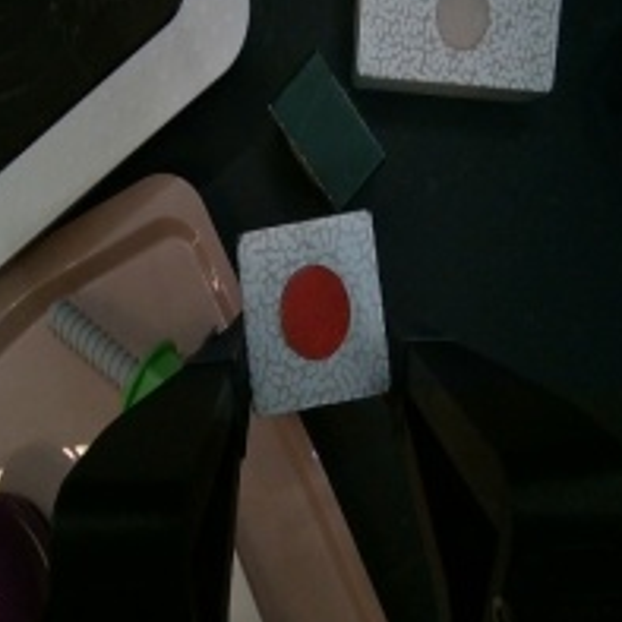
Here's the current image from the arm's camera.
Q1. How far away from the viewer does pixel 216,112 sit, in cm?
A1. 18.6

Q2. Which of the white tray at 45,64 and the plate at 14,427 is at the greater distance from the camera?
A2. plate

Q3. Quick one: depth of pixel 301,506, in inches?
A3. 8.0

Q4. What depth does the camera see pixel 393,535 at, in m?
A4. 0.206

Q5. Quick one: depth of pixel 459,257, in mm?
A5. 195

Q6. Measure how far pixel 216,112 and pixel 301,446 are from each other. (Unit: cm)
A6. 10.1

